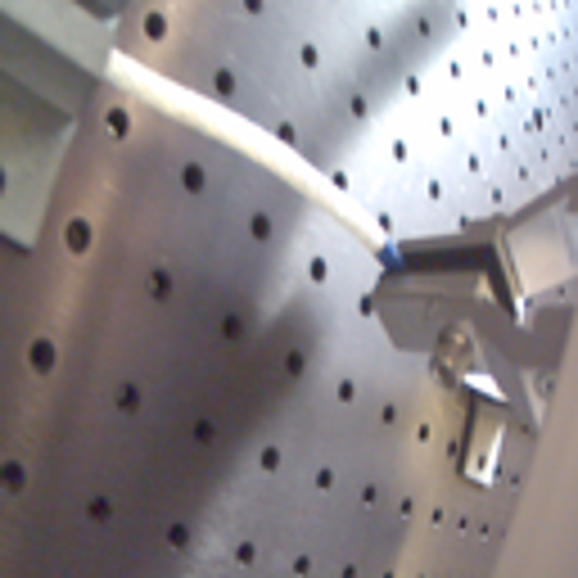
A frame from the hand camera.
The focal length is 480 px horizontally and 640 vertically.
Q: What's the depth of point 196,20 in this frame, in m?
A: 0.128 m
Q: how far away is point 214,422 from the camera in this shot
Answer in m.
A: 0.135 m
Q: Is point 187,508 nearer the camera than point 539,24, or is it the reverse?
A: point 187,508
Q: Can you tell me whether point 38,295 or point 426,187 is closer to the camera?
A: point 38,295
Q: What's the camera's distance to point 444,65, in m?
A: 0.197 m
